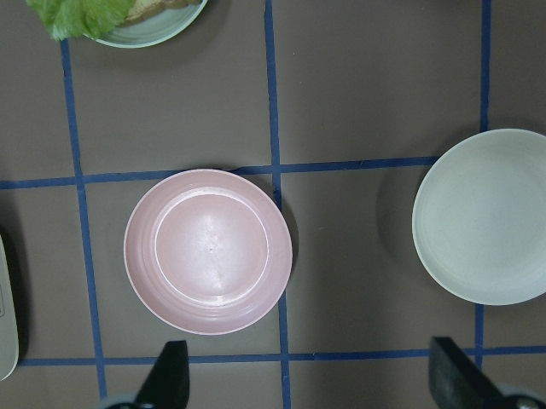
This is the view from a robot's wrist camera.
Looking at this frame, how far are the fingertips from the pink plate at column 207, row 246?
That's about 35 centimeters.
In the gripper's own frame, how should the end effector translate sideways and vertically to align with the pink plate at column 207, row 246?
Go 10 centimeters to the left and 3 centimeters down.
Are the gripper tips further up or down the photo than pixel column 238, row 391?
The gripper tips are further up in the photo.
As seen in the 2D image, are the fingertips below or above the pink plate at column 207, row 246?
In the 2D image, the fingertips are below the pink plate at column 207, row 246.
